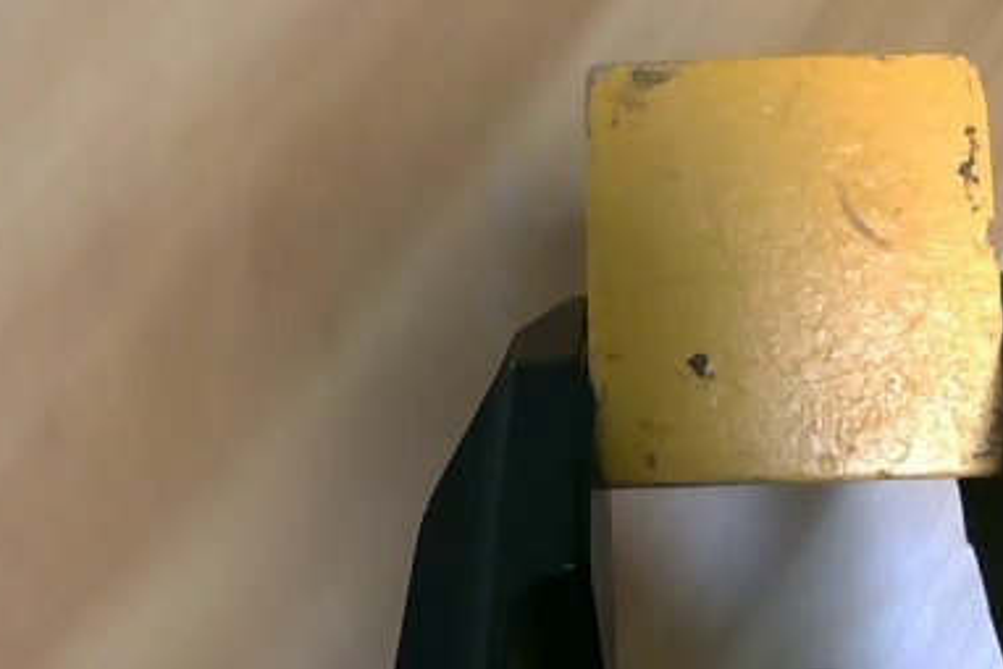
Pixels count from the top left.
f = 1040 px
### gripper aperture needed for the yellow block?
That'd be about 4.0 centimetres.

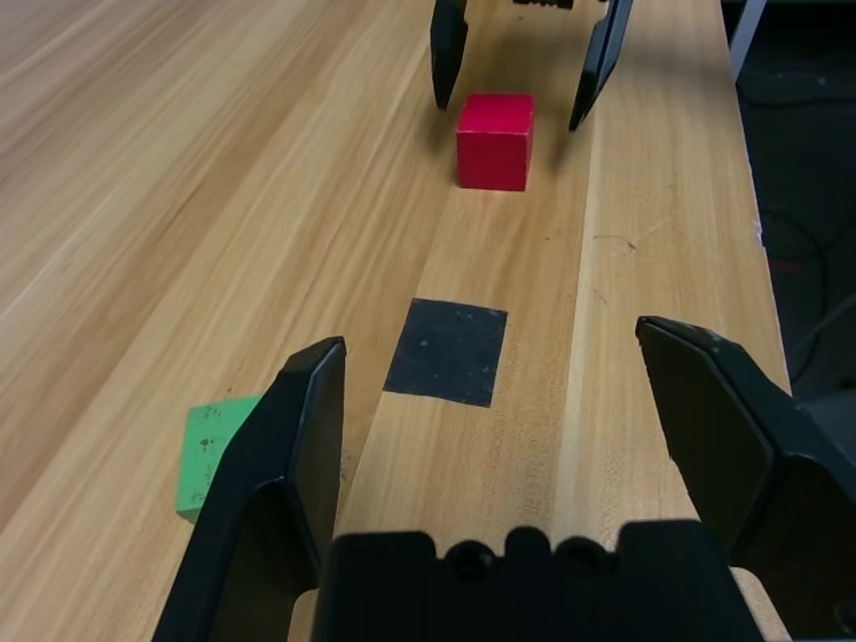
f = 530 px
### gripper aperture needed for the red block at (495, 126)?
That'd be about 4.0 centimetres.

